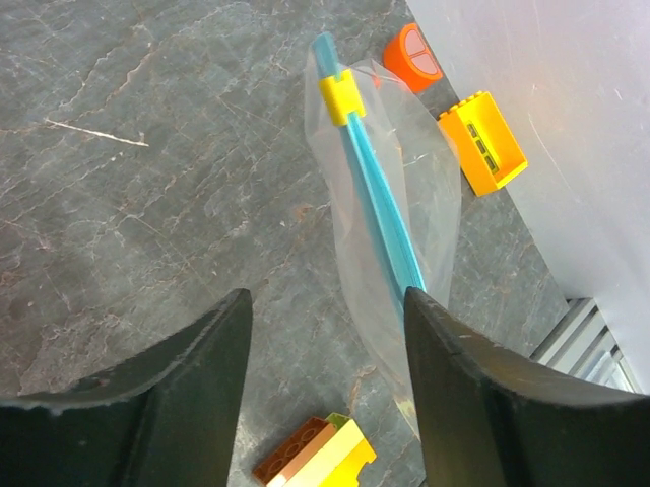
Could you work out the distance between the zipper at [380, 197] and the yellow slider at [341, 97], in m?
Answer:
0.035m
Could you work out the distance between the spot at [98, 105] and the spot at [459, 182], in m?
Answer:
0.356m
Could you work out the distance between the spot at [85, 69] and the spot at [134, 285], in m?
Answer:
0.168m
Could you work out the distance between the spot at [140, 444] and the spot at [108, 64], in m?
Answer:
0.353m
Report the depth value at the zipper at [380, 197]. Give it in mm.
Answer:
148mm
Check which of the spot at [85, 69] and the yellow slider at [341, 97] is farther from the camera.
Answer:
the spot at [85, 69]
